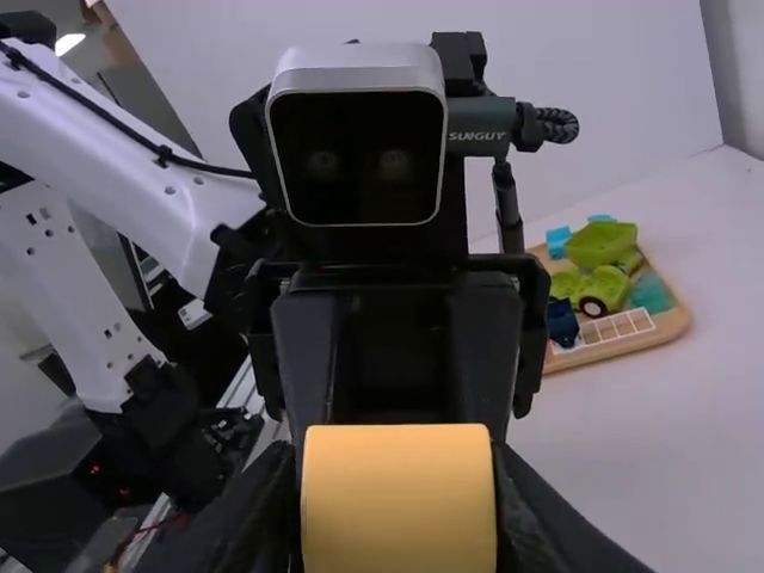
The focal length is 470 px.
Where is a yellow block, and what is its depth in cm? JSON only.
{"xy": [399, 498], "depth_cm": 7.7}
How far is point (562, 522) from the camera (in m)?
0.061
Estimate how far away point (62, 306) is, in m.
0.355
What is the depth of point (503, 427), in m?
0.110
